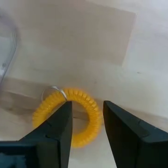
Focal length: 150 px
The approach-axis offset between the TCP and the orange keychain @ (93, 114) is 0.5 inches.
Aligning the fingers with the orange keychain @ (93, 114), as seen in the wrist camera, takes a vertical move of 0.5 inches down.
